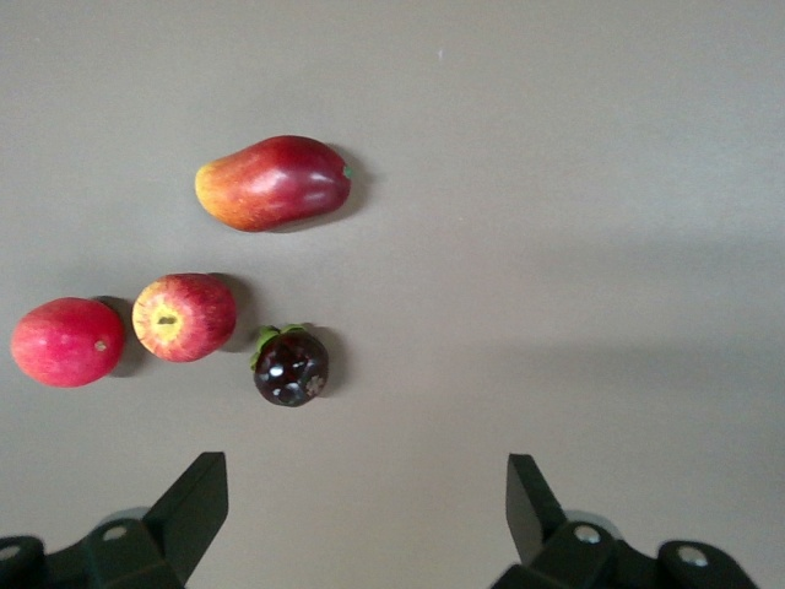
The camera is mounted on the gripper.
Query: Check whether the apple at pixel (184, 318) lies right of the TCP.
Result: no
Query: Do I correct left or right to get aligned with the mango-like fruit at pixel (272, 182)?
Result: Left!
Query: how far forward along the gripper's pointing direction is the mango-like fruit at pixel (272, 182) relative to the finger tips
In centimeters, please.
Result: About 18.1 cm, forward only.
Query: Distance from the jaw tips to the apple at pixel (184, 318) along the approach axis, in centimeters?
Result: 19.4 cm along the approach axis.
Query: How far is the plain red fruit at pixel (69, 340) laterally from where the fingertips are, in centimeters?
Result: 25.0 cm to the left or so.
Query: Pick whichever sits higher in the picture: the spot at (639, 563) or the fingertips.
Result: The fingertips are higher in the picture.
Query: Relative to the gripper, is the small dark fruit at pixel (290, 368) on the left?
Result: yes
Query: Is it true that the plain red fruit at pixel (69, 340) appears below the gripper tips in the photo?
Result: No.
